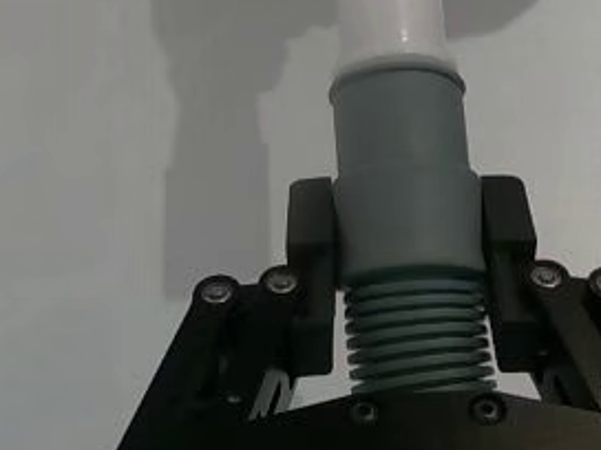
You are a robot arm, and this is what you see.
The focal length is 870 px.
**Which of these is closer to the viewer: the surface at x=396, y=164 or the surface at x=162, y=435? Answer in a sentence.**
Between the surface at x=396, y=164 and the surface at x=162, y=435, the lens is nearest to the surface at x=162, y=435.

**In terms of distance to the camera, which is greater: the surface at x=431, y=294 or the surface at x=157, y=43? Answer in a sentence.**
Of the surface at x=431, y=294 and the surface at x=157, y=43, the camera is farther from the surface at x=157, y=43.

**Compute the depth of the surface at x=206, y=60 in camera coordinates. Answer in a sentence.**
Relative to the camera, the surface at x=206, y=60 sits at a depth of 0.311 m.

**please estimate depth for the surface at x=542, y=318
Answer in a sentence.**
Looking through the camera, the surface at x=542, y=318 is about 0.149 m away.

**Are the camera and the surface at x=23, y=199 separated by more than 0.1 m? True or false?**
true

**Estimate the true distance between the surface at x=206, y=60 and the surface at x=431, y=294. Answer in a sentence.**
The estimated distance from the surface at x=431, y=294 to the surface at x=206, y=60 is 0.179 m.

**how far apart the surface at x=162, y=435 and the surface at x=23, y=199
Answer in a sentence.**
In the real scene, the surface at x=162, y=435 and the surface at x=23, y=199 are separated by 0.195 m, point to point.

